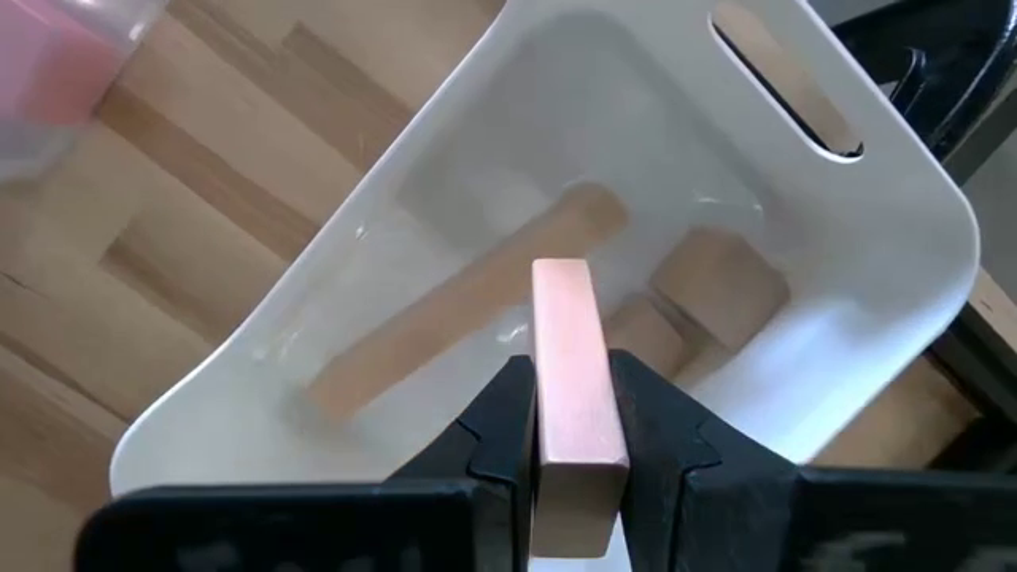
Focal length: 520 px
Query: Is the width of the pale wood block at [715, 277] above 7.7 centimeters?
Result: no
